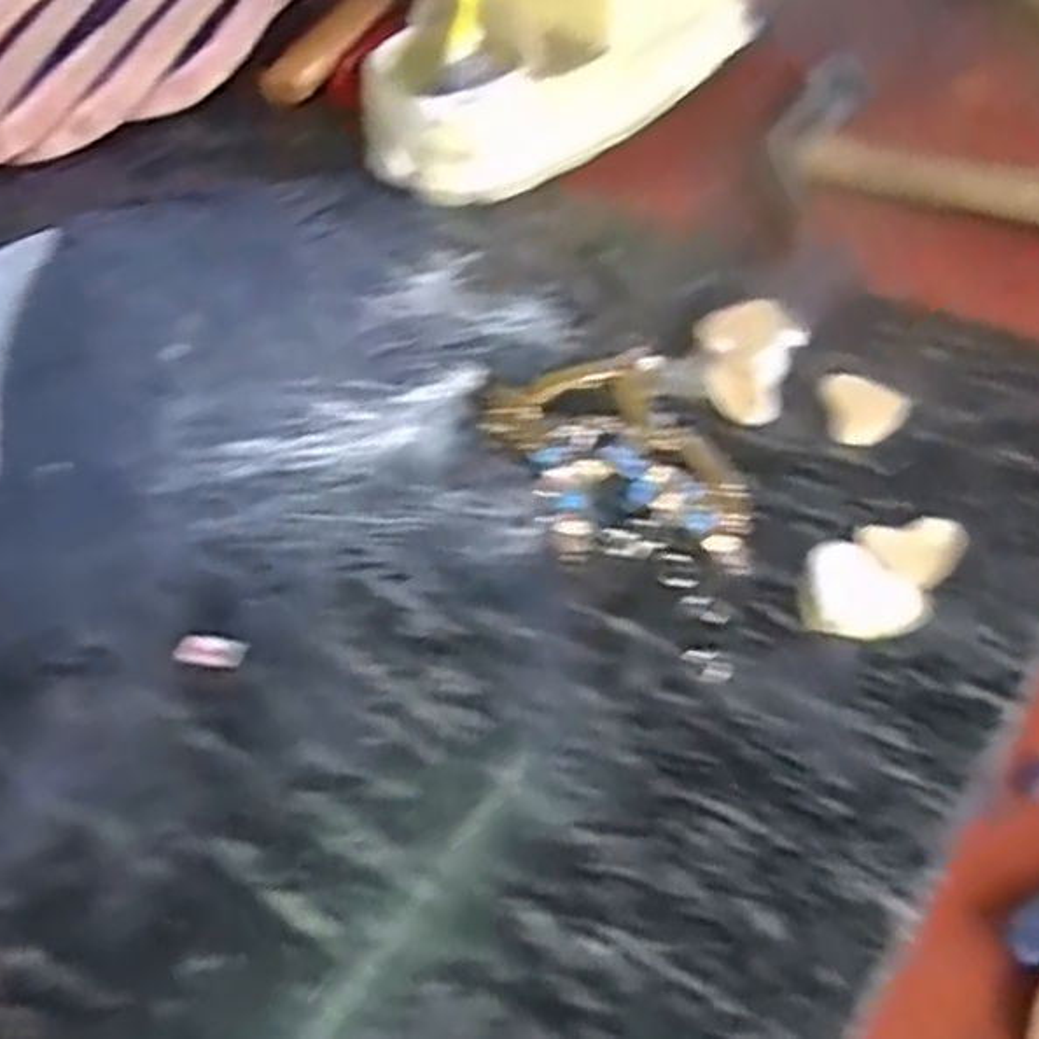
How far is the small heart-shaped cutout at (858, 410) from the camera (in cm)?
35.2
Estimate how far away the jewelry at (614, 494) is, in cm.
33.3
